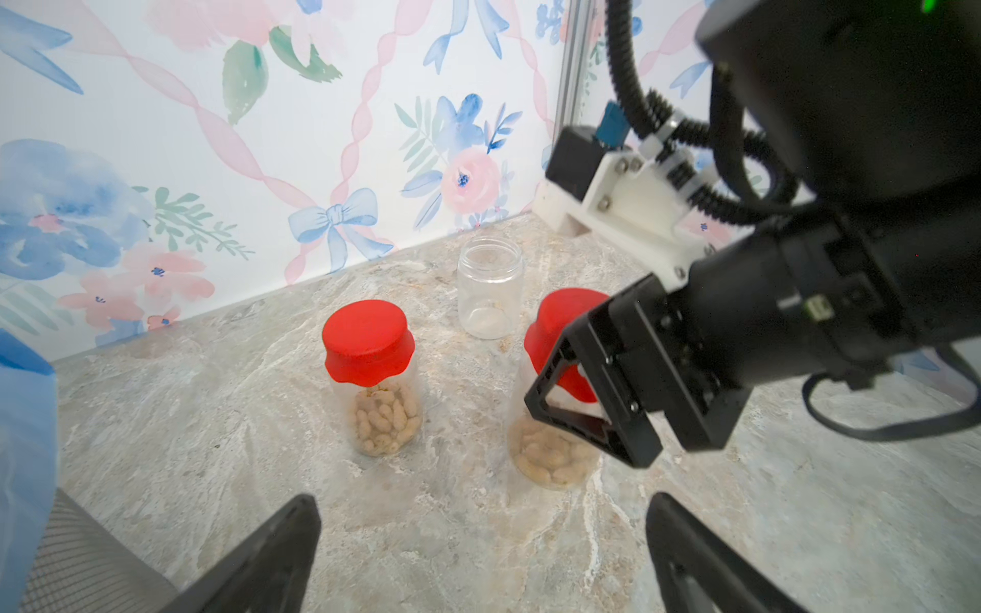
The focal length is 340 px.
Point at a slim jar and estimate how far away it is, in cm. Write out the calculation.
Pixel: (498, 290)
Edges: (457, 286), (521, 289)
Size in the image = sqrt((521 - 457)^2 + (289 - 286)^2) = 64 px
Actual size ≈ 7.9 cm
Distance from the camera = focal length * actual size / size in the image = 340 * 7.9 / 64 = 42.0 cm
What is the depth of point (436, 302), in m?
0.508
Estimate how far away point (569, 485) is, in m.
0.279
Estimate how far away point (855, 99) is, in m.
0.077
